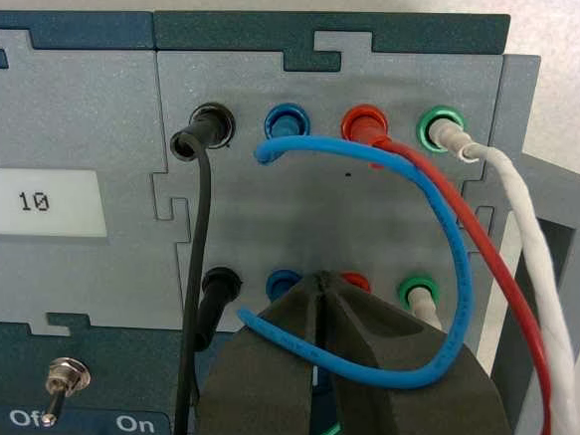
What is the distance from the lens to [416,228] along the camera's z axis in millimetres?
137

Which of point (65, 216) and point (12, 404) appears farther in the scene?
point (12, 404)

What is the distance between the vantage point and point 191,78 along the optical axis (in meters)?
0.121

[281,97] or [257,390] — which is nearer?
[257,390]

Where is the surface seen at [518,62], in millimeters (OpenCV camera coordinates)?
(63, -43, 115)

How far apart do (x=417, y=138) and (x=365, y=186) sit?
0.82 inches

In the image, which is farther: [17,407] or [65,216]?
[17,407]

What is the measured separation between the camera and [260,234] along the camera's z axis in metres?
0.141

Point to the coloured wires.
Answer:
(462, 265)

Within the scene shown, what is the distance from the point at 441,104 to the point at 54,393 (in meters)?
0.176

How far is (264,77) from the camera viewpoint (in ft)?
0.393

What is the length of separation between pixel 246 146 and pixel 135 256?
57mm

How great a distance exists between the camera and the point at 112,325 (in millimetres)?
160

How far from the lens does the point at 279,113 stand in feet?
0.398

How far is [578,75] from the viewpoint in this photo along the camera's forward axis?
0.137 m

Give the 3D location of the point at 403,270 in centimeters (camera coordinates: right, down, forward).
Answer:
(3.9, 1.8, 14.4)

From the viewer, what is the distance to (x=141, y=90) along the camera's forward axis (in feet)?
0.405

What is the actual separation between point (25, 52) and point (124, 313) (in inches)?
3.63
